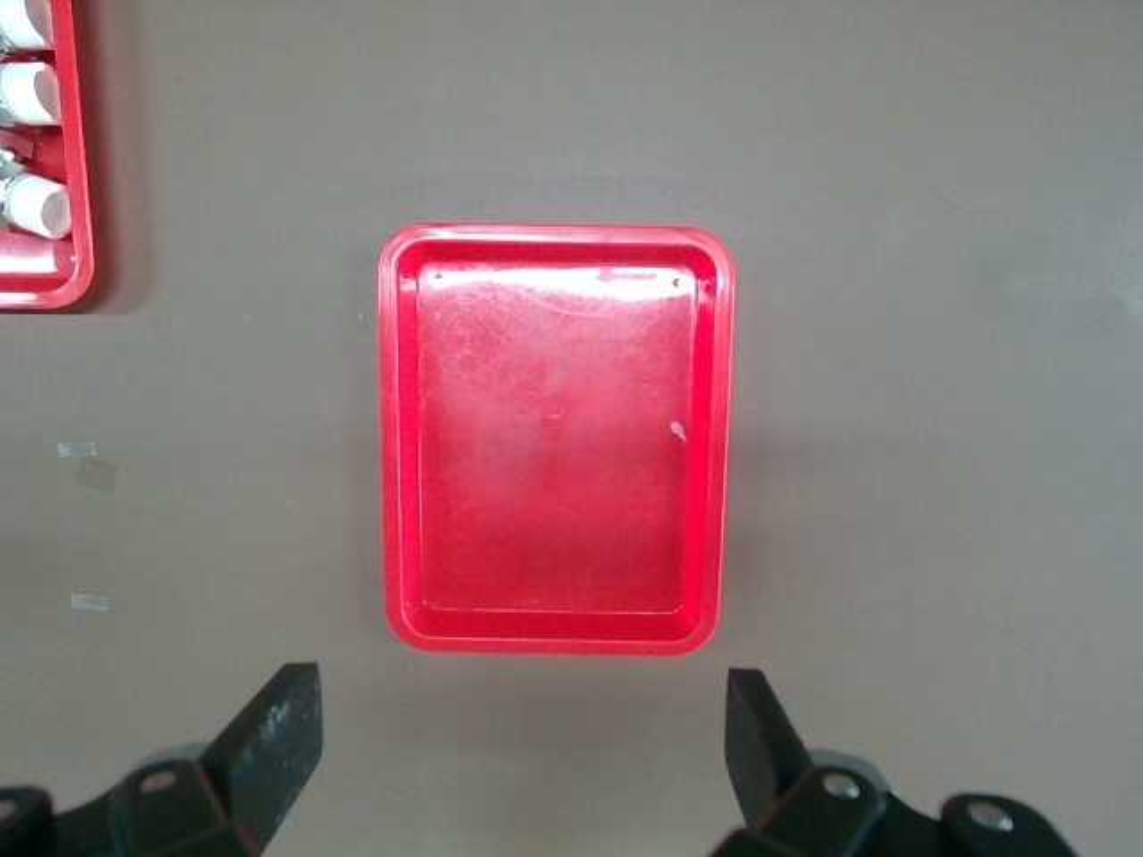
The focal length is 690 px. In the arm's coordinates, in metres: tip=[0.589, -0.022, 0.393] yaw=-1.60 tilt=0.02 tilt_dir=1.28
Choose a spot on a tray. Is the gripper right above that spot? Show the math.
Tray: at (558, 356)
Where the gripper would land: (567, 451)
Gap right in the image: about -0.006 m
Gap up in the image: about 0.076 m
Image right, in the arm's axes = (cos(yaw), sin(yaw)) = (cos(-1.60), sin(-1.60)) = (-0.029, -1.000)
Image up, in the arm's axes = (-sin(yaw), cos(yaw)) = (1.000, -0.029)
Move = gap right * image right + gap up * image up = -0.006 * (-0.029, -1.000) + 0.076 * (1.000, -0.029) = (0.076, 0.004) m
New position = tip + move = (0.589, -0.022) + (0.076, 0.004) = (0.665, -0.018) m
Length of the move = sqrt(0.076^2 + 0.004^2) = 0.076 m
Lined up (within 0.02 m)? 0.076 >= 0.02, so no
